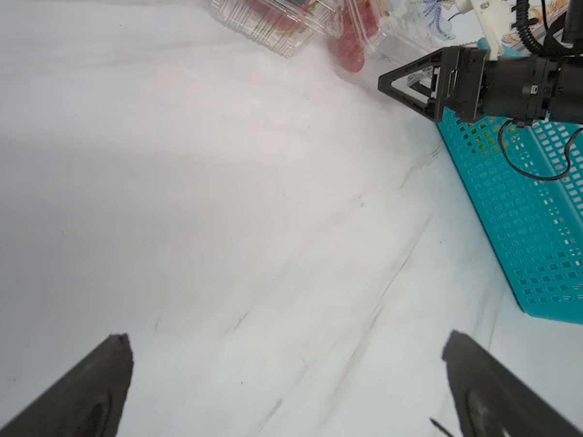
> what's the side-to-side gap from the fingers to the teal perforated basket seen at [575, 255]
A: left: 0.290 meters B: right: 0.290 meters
B: right: 0.290 meters
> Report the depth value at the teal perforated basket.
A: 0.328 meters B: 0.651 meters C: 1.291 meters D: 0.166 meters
A: 0.328 meters
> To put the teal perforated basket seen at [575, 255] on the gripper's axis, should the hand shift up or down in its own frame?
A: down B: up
A: down
